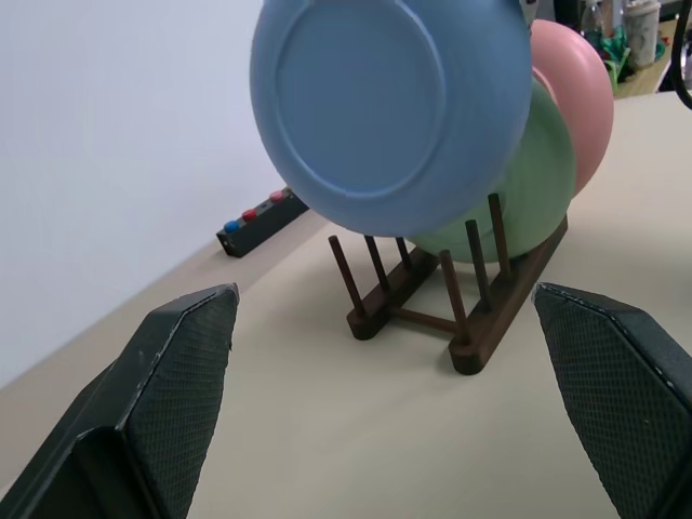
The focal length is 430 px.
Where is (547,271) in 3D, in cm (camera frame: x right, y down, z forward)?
(17.6, 0.8, 37.1)

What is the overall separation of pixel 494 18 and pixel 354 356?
260mm

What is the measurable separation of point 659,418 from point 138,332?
0.082 metres

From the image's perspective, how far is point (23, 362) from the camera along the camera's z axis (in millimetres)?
537

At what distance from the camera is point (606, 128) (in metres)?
0.350

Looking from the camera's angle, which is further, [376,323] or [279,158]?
[376,323]

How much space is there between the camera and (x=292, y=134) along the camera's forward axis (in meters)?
0.273

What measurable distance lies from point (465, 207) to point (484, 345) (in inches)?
4.04

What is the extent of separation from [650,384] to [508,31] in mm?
198

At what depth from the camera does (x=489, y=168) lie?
238 millimetres

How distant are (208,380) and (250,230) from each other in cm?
55.9

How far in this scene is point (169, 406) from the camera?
6.6 centimetres

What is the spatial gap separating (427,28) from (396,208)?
0.101 metres

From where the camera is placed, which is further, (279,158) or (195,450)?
(279,158)

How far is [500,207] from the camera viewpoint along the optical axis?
1.050ft

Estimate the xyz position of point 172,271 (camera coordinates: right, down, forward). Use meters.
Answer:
(-0.270, 0.014, 0.661)

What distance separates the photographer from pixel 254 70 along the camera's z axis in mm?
271

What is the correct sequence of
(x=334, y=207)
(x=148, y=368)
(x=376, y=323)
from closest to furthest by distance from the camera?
(x=148, y=368) < (x=334, y=207) < (x=376, y=323)

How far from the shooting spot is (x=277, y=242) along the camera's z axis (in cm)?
62.1

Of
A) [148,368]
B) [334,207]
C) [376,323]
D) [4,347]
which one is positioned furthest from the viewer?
[4,347]

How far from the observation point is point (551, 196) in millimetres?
300

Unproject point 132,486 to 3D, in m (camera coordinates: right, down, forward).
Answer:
(-0.030, 0.032, 0.060)

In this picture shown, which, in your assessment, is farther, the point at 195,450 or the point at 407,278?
the point at 407,278
